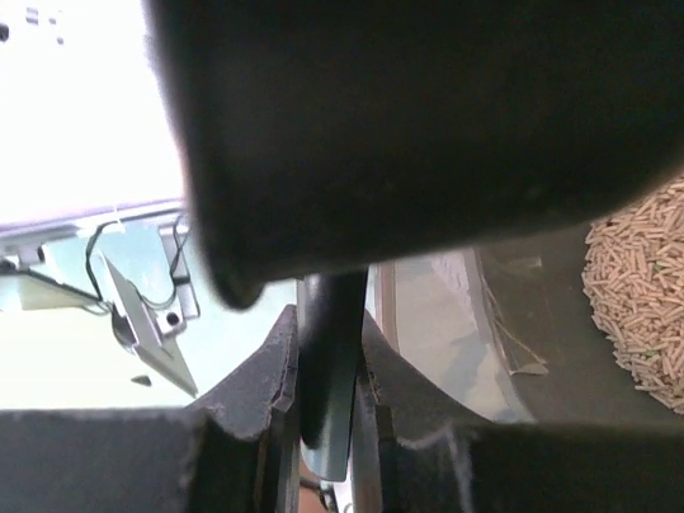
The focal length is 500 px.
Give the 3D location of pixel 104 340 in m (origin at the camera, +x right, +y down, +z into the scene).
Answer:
(-0.518, 0.184, 1.067)

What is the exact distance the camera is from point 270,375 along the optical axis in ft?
0.310

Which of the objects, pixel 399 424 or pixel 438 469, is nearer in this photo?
pixel 438 469

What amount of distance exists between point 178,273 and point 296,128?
0.934 metres

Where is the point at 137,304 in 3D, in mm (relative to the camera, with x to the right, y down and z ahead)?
(-363, 85, 871)

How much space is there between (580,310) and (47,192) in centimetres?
85.8

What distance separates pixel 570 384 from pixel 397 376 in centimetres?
11.3

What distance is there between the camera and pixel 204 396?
0.277ft

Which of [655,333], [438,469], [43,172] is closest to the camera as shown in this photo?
[438,469]

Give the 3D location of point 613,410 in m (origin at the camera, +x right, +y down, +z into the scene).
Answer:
(0.094, 0.054, 0.172)

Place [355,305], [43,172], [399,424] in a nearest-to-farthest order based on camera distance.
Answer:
[399,424] → [355,305] → [43,172]

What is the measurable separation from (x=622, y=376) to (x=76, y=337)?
109.1cm

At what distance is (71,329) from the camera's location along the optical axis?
102.2 cm

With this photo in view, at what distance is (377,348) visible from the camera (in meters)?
0.113

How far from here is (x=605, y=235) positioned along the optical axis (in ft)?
0.618

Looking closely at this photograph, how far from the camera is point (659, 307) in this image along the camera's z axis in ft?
0.553

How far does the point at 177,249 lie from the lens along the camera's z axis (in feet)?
2.991

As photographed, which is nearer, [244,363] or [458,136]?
[458,136]

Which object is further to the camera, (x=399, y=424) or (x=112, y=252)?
(x=112, y=252)

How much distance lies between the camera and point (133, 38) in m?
0.717

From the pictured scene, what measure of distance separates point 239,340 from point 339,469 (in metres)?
0.968

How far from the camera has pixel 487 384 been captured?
181 millimetres

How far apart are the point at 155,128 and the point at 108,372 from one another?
2.019 ft
